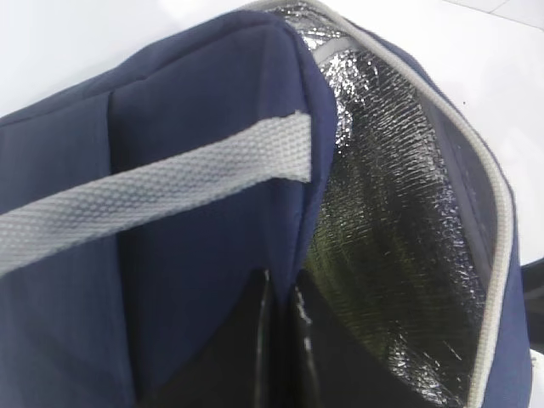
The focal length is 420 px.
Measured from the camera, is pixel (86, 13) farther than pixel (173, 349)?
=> yes
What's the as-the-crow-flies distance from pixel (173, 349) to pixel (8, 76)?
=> My estimate is 26.1 cm.
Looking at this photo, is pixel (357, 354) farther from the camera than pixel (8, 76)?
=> no
